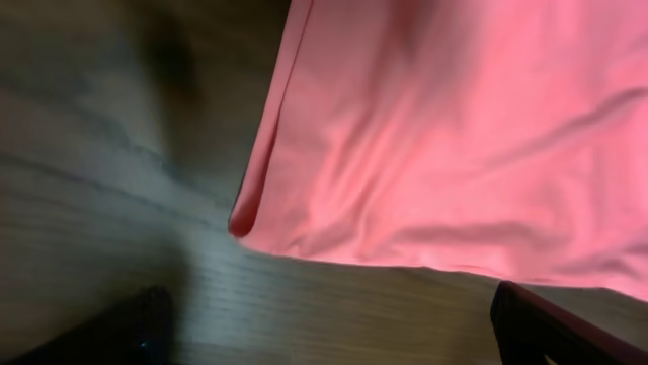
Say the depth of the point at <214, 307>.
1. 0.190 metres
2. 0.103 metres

1

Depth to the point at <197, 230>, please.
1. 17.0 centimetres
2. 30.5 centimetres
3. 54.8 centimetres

1

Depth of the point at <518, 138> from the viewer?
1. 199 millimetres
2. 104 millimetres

1

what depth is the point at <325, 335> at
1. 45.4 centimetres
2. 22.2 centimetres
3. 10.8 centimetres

2

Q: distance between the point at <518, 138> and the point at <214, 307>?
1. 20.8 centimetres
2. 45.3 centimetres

1

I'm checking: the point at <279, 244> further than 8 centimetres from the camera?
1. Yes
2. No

1

